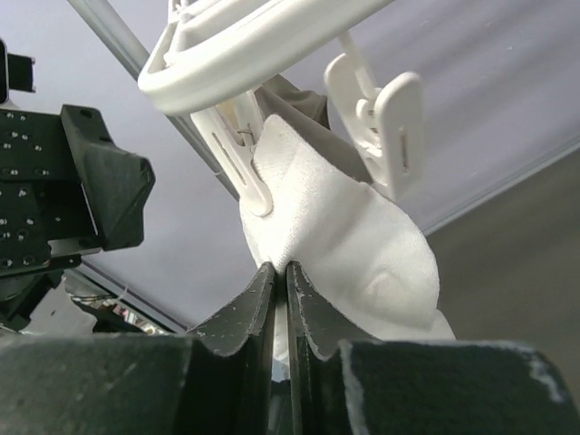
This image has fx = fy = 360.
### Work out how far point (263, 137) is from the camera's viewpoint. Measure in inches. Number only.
6

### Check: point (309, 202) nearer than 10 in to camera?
Yes.

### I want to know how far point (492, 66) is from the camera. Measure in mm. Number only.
547

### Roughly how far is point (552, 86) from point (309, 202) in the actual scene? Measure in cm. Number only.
64

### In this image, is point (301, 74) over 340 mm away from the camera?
Yes.

